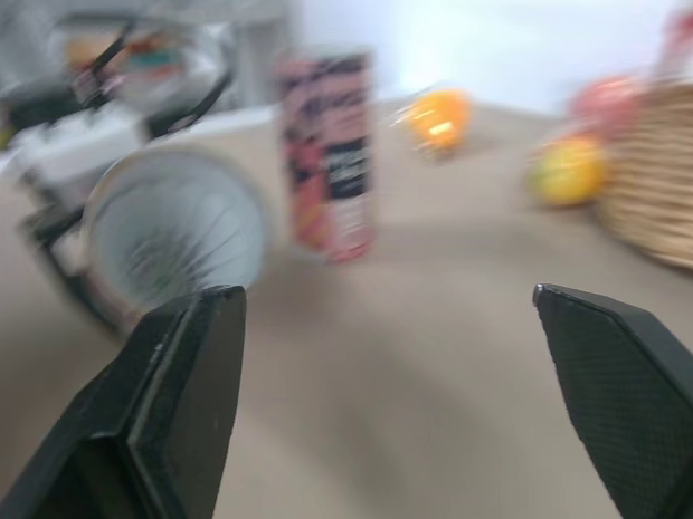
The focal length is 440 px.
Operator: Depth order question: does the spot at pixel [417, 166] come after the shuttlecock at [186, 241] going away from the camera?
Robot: Yes.
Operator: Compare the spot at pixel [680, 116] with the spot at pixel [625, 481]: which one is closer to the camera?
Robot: The spot at pixel [625, 481].
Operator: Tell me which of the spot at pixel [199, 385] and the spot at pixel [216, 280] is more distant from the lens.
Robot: The spot at pixel [216, 280].
